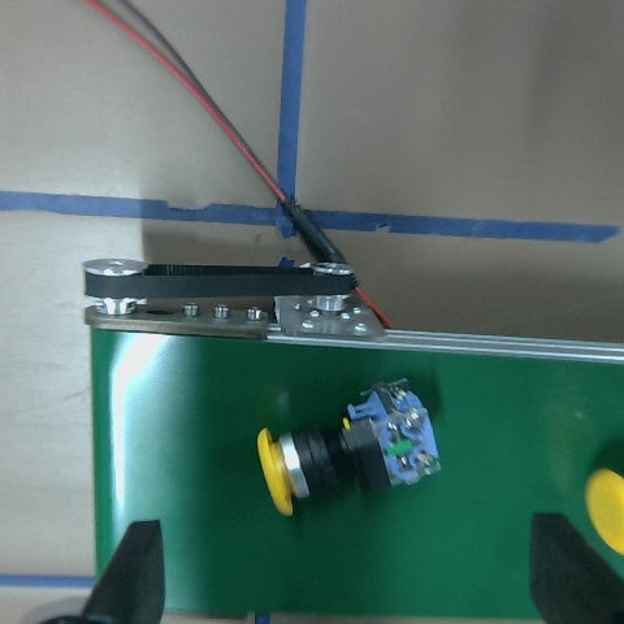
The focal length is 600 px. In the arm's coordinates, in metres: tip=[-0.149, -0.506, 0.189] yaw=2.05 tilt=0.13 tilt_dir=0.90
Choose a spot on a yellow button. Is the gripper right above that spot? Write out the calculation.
Yellow button: pixel (619, 514)
Going straight down, the gripper lands at: (309, 381)
Offset right in the picture ≈ 0.141 m
Offset up in the picture ≈ -0.064 m
Picture right, in the arm's axes = (cos(yaw), sin(yaw)) = (cos(2.05), sin(2.05)) = (-0.461, 0.887)
Picture up, in the arm's axes = (-sin(yaw), cos(yaw)) = (-0.887, -0.461)
Move = offset right · picture right + offset up · picture up = 0.141 · (-0.461, 0.887) + (-0.064) · (-0.887, -0.461) = (-0.008, 0.155) m
Goal = tip + move = (-0.149, -0.506) + (-0.008, 0.155) = (-0.157, -0.351) m
Distance to move = √((-0.008)² + 0.155²) = 0.155 m
Lined up (within 0.02 m)? 0.155 ≥ 0.02, so no
